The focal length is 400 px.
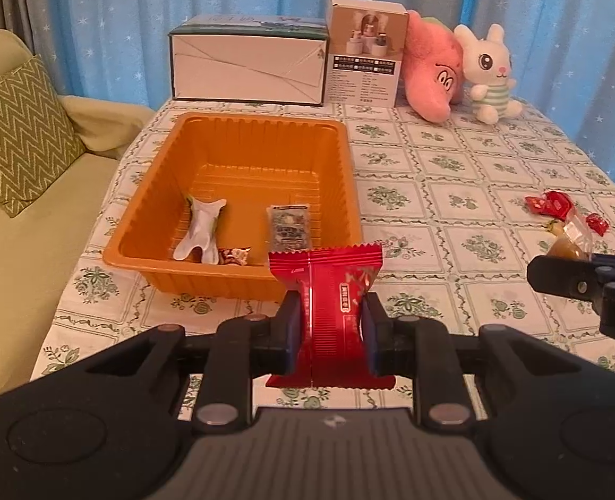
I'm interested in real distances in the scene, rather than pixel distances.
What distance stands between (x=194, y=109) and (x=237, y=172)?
216 mm

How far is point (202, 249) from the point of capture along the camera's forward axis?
369 millimetres

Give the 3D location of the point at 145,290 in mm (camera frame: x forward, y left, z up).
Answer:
(352, 153, -41)

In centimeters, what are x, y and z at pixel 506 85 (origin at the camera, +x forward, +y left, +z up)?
(63.2, -37.3, 30.2)

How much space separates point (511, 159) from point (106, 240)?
595 mm

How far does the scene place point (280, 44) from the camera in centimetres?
58.9

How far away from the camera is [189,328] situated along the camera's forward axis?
0.33 meters

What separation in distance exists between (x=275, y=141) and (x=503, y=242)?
1.020 feet

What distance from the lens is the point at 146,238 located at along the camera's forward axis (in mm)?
350

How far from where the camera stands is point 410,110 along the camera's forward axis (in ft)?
2.26

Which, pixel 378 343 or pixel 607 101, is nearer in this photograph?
pixel 378 343

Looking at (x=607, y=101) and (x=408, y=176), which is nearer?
(x=408, y=176)

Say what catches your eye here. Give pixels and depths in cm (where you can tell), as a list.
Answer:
- orange tray [174,240]
- white packet [201,230]: 38.7 cm
- red snack packet [331,299]: 15.2 cm
- small candy [234,256]
- brown candy [567,248]: 16.9 cm
- clear green packet [287,230]

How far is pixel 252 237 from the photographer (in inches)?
16.49

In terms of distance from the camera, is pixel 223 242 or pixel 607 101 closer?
pixel 223 242

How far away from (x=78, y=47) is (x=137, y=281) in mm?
1150

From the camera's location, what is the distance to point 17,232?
2.751ft

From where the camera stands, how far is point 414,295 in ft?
1.23
